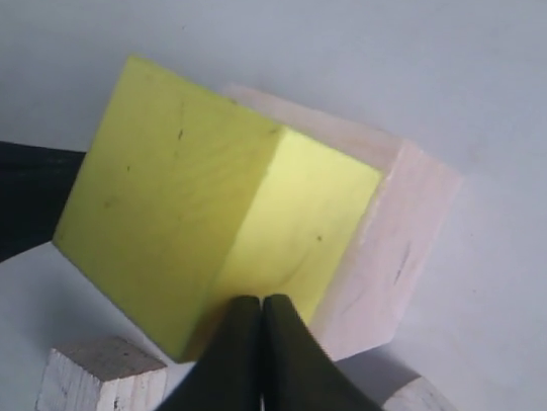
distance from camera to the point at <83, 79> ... 38 centimeters
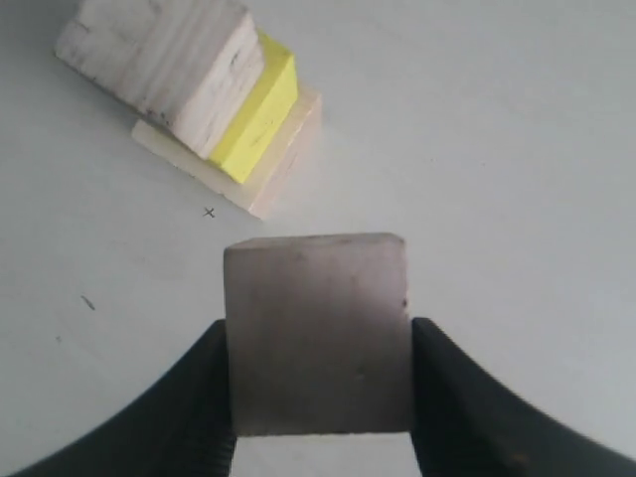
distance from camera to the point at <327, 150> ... 36 centimeters
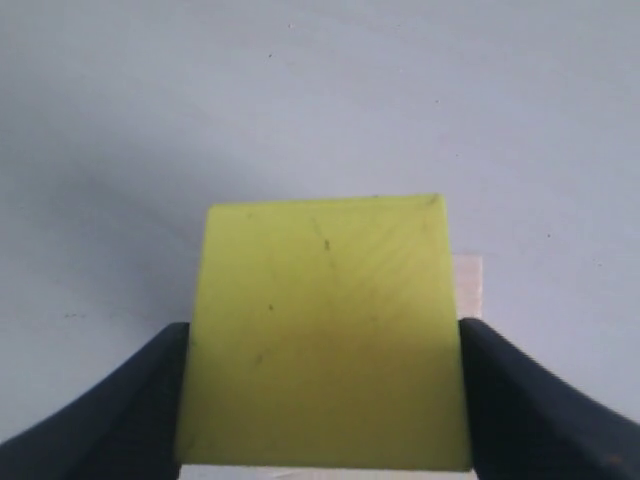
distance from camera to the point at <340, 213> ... 11 centimeters
